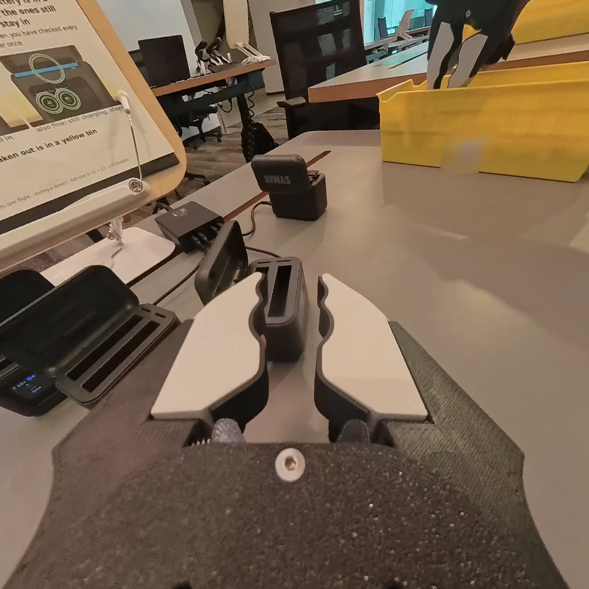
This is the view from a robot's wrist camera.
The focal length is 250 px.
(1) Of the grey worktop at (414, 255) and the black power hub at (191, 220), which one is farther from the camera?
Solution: The black power hub.
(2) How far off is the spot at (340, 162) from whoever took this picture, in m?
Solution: 0.494 metres.
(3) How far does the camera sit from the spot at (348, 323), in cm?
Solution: 9.2 centimetres.
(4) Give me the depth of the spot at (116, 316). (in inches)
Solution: 7.9 inches.
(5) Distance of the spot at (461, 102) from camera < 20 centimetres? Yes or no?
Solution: No.
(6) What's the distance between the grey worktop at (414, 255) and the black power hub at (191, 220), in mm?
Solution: 299 millimetres.
